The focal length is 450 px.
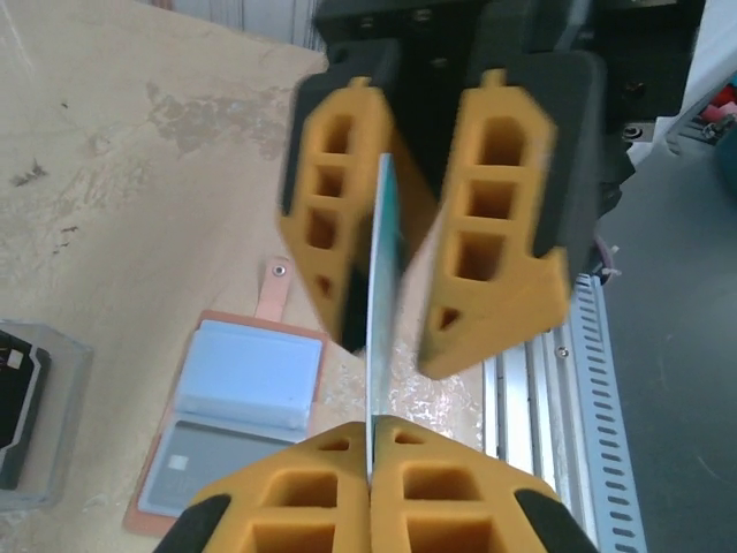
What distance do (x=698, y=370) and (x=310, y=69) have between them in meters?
0.554

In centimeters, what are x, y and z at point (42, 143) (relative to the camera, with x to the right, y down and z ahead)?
(-30.8, -12.5, 42.5)

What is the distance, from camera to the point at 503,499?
0.200ft

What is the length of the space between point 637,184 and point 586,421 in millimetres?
358

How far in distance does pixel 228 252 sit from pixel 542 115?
35.1cm

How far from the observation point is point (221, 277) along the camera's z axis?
15.26 inches

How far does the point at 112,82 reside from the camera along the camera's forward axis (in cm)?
49.0

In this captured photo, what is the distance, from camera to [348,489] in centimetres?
6.5

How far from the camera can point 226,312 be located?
36.9cm

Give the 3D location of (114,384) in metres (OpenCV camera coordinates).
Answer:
(-0.181, 0.080, 0.322)

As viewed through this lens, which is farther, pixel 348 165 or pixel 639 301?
pixel 639 301

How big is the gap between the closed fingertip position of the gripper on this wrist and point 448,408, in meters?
0.290

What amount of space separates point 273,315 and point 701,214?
56.4cm

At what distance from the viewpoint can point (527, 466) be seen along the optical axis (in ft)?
1.158

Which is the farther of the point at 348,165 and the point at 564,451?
the point at 564,451

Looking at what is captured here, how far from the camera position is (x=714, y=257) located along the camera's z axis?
1.757 ft

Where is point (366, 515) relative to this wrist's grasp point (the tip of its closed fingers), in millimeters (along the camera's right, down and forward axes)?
(0, -2, -35)

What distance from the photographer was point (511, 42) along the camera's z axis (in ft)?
0.305

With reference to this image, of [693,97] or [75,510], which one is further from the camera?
[693,97]

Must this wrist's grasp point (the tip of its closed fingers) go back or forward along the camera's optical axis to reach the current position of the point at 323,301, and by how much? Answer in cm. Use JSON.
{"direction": "forward", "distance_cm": 1.9}

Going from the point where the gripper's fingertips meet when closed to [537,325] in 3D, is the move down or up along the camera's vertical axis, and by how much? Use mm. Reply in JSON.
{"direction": "up", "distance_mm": 23}

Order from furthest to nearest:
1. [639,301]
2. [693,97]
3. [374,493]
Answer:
[639,301]
[693,97]
[374,493]

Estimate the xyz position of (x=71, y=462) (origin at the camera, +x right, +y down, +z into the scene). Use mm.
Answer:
(-191, 124, 290)

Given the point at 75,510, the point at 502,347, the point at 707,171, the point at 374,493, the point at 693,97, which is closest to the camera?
the point at 374,493

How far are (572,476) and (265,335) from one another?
270 mm

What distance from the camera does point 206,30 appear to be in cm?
57.8
